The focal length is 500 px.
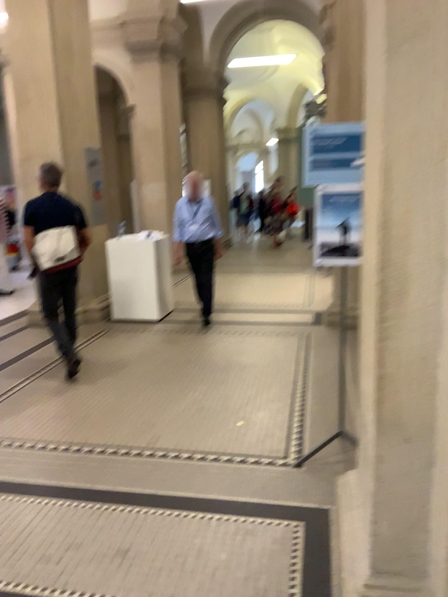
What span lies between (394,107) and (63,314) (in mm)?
3510

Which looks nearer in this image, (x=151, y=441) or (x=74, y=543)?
(x=74, y=543)

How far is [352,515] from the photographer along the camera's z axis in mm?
1854

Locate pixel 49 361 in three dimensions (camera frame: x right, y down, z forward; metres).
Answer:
(-1.61, 0.59, 4.56)

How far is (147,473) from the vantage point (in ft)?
8.86

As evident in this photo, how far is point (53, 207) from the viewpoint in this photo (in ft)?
13.5

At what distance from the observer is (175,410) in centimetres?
350

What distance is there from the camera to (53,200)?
413 centimetres

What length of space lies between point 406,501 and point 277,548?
800 millimetres

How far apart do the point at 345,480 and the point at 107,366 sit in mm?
2814

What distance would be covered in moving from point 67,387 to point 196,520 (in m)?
2.04

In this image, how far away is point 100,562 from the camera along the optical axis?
81.5 inches

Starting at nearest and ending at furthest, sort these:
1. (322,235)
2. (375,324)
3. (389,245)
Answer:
(389,245) → (375,324) → (322,235)

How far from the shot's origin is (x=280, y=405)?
3.52m

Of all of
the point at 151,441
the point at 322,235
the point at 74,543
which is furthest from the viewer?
the point at 151,441

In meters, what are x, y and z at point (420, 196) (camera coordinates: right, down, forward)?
(0.52, -0.27, 1.34)

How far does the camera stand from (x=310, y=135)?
2557 millimetres

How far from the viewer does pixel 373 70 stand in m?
1.38

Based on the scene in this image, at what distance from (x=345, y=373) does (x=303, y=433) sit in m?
1.07

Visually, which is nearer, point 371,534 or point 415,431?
point 415,431

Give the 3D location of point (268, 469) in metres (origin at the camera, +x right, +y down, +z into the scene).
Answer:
(0.24, 0.93, 2.70)

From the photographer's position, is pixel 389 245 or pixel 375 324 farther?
pixel 375 324

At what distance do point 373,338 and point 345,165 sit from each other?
4.22 feet
